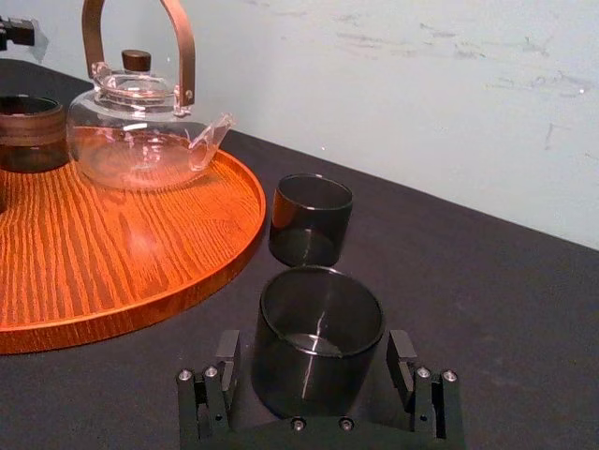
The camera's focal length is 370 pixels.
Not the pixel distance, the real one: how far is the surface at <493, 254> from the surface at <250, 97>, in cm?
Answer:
40.1 cm
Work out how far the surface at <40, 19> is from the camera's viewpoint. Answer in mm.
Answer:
709 mm
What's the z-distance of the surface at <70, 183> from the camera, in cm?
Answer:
36.7 cm
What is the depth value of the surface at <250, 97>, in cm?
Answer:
56.0 cm
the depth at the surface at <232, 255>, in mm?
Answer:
287 mm
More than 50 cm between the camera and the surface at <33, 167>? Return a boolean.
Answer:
False
